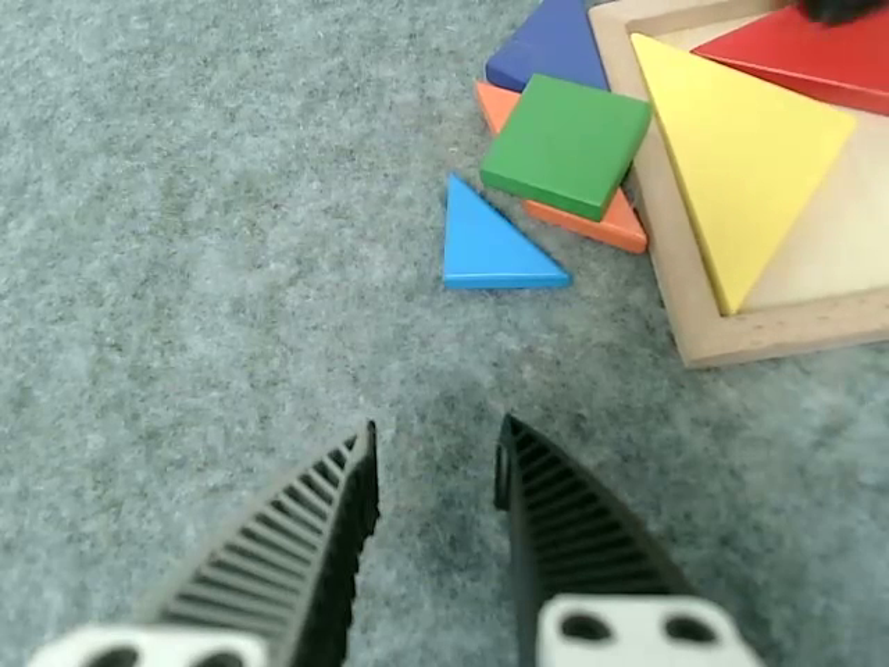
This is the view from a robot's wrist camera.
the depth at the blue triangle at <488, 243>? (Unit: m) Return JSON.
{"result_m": 0.163}
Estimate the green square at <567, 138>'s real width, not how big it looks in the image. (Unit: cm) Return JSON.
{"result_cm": 3.4}
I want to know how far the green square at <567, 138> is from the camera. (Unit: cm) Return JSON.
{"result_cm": 16.3}
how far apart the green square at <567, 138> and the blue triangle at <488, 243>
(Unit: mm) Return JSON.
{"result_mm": 34}
